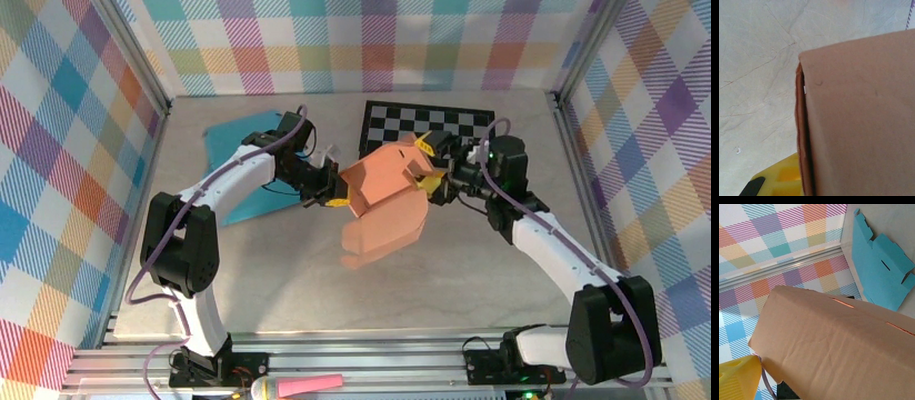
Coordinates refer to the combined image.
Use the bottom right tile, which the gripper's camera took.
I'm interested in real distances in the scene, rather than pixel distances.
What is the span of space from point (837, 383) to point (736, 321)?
868 mm

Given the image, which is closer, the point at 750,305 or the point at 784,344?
the point at 784,344

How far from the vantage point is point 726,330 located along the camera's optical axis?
32.38 inches

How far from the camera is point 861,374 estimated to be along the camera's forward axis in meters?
0.063

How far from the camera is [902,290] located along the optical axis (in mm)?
374

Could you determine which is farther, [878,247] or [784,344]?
[878,247]

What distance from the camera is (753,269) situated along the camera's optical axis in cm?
82.9

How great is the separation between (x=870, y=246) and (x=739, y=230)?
442 millimetres

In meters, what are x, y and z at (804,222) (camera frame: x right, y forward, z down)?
(-0.049, 0.617, -0.304)

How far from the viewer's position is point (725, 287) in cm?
85.2

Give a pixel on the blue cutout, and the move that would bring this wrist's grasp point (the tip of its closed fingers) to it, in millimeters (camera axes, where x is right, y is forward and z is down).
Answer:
[883, 271], offset (171, 325, -118)

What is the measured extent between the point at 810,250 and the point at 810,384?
0.807 meters

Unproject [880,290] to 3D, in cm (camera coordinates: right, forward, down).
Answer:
(19.4, 47.8, -3.4)

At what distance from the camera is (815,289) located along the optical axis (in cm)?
84.9

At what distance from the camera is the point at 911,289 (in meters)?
0.369

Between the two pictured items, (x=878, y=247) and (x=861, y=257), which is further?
(x=861, y=257)

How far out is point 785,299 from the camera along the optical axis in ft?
0.297

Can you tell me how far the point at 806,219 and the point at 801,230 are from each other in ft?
0.196
